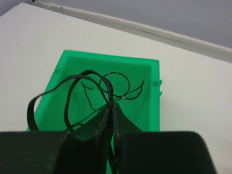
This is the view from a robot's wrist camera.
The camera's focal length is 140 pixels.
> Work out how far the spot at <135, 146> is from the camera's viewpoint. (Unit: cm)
3.2
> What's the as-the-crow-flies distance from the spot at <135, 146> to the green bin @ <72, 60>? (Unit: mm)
165
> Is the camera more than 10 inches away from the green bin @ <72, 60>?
no
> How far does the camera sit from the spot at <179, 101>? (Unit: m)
0.228
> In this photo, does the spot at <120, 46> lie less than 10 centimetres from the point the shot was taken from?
no
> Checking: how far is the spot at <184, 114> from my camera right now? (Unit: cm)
21.6
